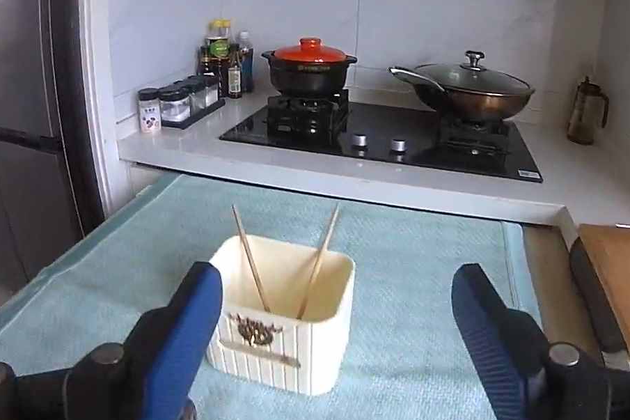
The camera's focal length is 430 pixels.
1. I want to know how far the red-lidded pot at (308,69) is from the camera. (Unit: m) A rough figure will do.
1.06 m.
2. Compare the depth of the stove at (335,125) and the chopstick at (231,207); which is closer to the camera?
The chopstick.
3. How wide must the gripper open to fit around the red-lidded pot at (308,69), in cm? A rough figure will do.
22 cm.
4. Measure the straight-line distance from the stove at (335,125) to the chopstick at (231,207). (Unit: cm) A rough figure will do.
40 cm.
